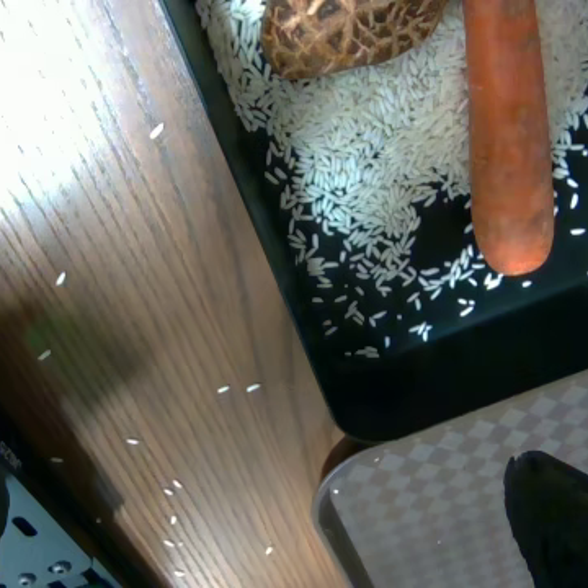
how far left right up down to get on the carrot located at column 512, row 196
No need to be exact. -> 9 centimetres to the right and 2 centimetres up
left or right to line up w/ the black tray located at column 541, row 332? -> right
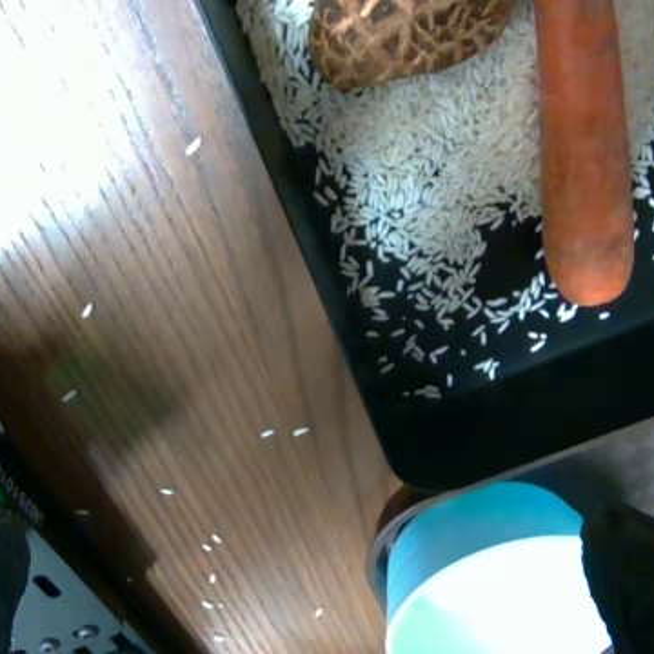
how far left right up down to get on the carrot located at column 585, row 171
No need to be exact. -> 9 centimetres to the right and 4 centimetres up
left or right to line up w/ the black tray located at column 625, row 366? -> right
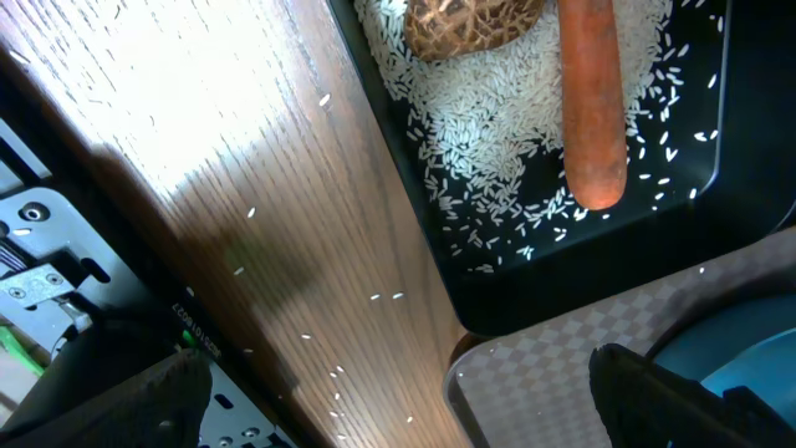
how far left right up down to get on the carrot located at column 595, row 153
No need to be exact. -> 9 centimetres to the right and 2 centimetres up
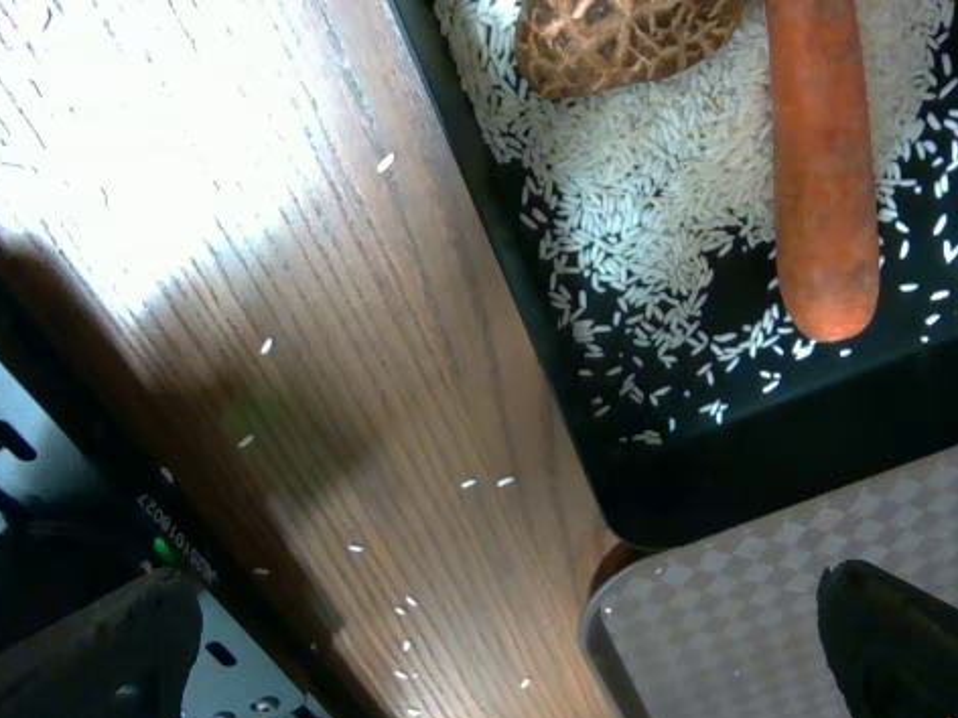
how far left right up down to get on the carrot located at column 827, row 246
No need to be exact. -> 9 centimetres to the right and 2 centimetres up
